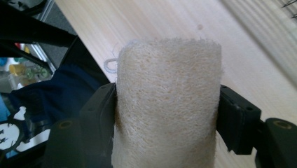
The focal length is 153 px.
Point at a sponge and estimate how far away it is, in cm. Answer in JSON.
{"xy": [168, 105], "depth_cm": 7.2}
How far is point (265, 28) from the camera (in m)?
0.16
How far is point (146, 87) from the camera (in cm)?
7.2
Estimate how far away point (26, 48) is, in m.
1.25
